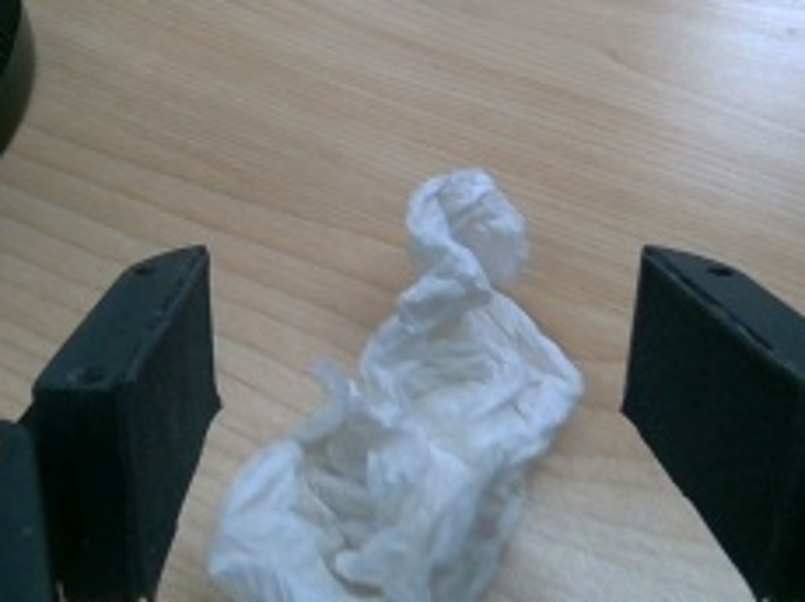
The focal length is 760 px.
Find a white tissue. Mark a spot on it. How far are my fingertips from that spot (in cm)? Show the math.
Where the fingertips would meet: at (416, 302), depth ≈ 11.2 cm
White tissue: at (376, 505), depth ≈ 13.3 cm
Ahead = object depth - fingertip depth = 13.3 - 11.2 = 2.1 cm
Right of the fingertips ≈ -0.5 cm
Down from the fingertips ≈ 3.7 cm
Total distance = sqrt(ahead^2 + right^2 + down^2) = sqrt(2.1^2 + (-0.5)^2 + 3.7^2) = 4.3 cm
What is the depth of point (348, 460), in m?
0.143
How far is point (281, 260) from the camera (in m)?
0.189
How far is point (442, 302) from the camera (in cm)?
14.7
